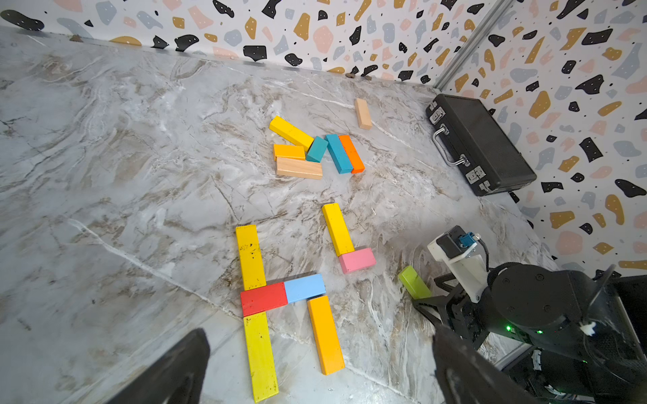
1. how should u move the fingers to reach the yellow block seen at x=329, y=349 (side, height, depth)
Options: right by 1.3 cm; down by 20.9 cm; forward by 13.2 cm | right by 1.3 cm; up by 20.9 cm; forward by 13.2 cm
right by 1.3 cm; down by 20.9 cm; forward by 13.2 cm
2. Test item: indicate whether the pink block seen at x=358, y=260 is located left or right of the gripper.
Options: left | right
right
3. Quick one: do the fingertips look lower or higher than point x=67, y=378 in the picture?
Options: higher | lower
higher
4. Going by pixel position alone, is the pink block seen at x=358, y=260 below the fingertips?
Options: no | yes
no
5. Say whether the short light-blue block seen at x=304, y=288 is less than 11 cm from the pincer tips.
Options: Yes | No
No
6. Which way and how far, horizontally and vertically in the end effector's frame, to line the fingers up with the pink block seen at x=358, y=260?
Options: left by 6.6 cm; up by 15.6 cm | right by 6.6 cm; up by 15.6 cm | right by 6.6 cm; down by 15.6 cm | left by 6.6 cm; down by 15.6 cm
right by 6.6 cm; down by 15.6 cm
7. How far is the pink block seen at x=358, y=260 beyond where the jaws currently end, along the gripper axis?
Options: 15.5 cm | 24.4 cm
24.4 cm
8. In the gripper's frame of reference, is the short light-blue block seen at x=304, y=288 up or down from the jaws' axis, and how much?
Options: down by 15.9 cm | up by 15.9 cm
down by 15.9 cm
